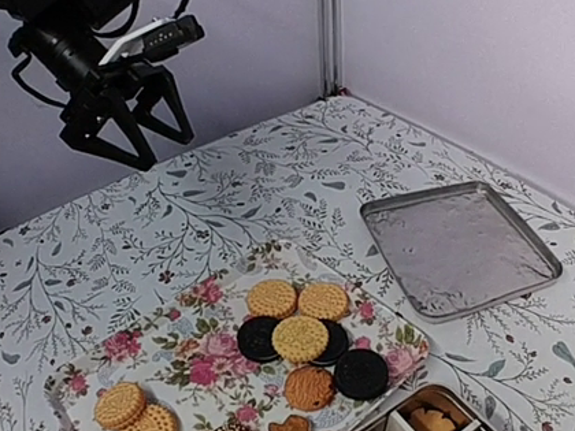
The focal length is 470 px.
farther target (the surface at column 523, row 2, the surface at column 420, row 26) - The surface at column 420, row 26.
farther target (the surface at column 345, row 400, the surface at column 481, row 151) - The surface at column 481, row 151.
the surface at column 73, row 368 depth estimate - 15 inches.
